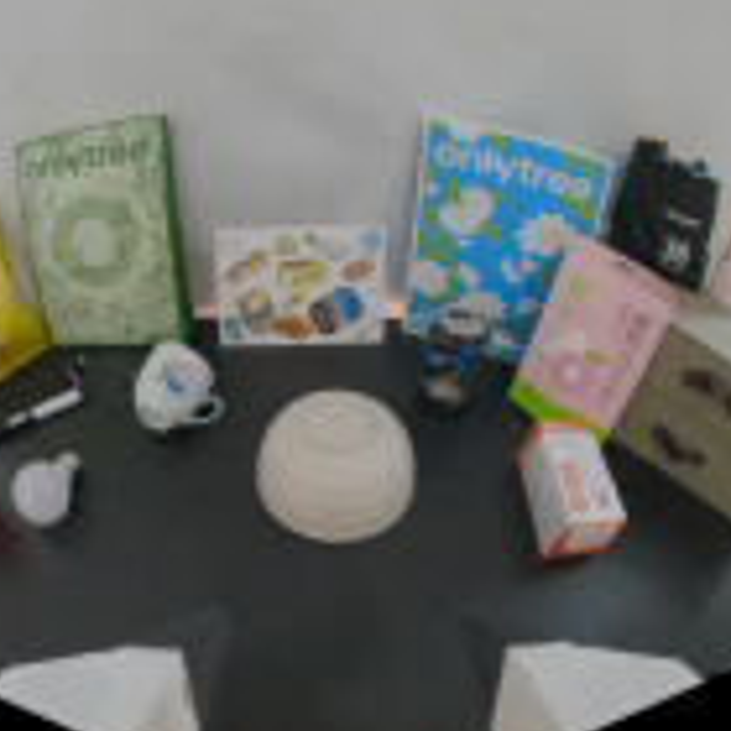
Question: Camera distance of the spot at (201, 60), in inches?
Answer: 14.7

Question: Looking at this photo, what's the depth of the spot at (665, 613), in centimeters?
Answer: 30.5

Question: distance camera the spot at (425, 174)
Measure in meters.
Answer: 0.472

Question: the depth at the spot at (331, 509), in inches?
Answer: 13.6

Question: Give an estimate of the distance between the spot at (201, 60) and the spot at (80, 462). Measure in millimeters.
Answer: 438

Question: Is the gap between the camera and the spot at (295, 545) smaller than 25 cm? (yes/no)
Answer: No

